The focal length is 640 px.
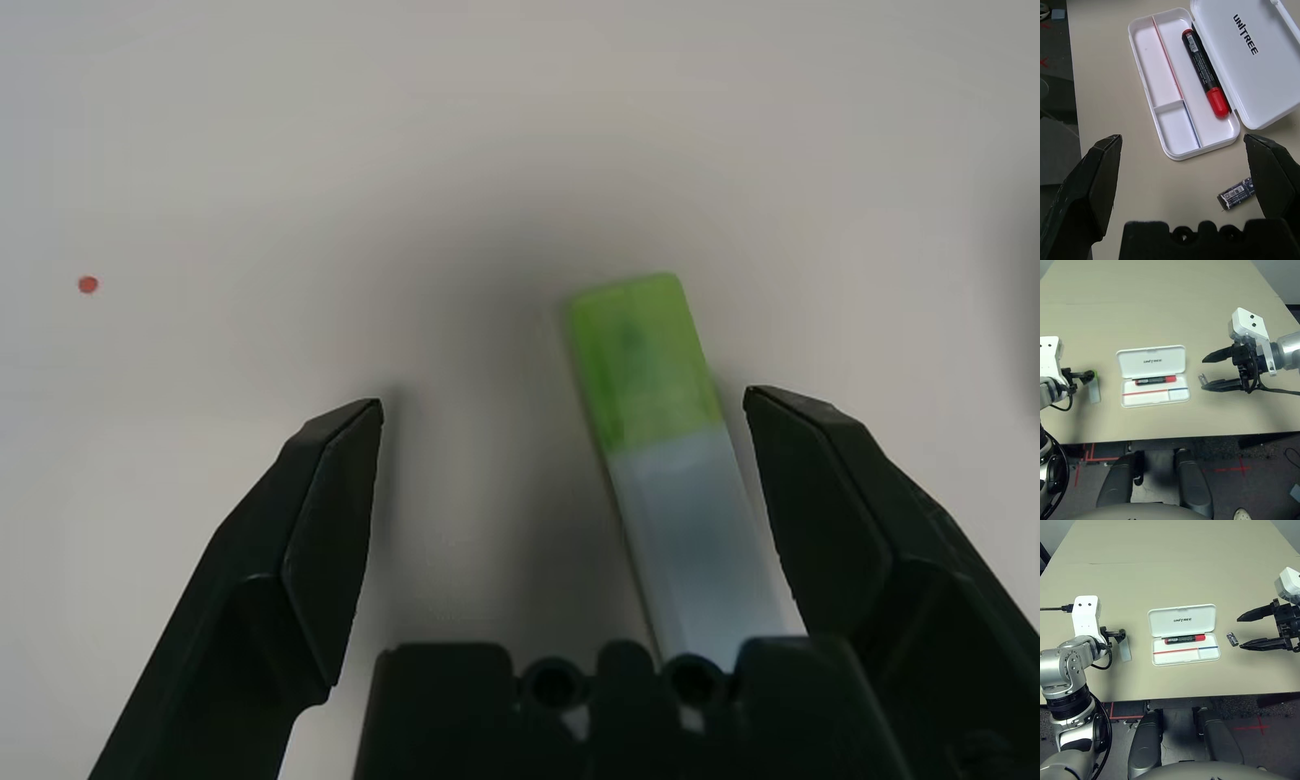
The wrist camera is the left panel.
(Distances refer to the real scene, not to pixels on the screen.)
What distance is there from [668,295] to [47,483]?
146mm

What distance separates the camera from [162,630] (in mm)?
138

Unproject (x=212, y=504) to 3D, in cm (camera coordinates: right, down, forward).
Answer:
(-7.0, 2.5, 14.3)

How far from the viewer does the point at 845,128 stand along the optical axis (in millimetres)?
160

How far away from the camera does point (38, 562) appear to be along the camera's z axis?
140mm

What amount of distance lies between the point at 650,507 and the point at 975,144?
12.5 centimetres

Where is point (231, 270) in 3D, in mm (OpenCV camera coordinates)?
(-69, -29, 152)

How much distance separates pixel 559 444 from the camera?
147mm

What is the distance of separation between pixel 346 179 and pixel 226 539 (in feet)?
0.34

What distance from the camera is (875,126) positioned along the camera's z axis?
161mm

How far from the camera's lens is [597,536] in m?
0.14

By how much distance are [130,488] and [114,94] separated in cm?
9.8

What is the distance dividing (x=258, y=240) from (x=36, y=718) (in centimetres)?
11.5

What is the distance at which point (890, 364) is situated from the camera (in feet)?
0.50

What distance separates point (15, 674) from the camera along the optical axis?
13.6 cm

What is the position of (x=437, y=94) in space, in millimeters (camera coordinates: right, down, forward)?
(-21, -75, 160)

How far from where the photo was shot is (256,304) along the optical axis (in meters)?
0.15
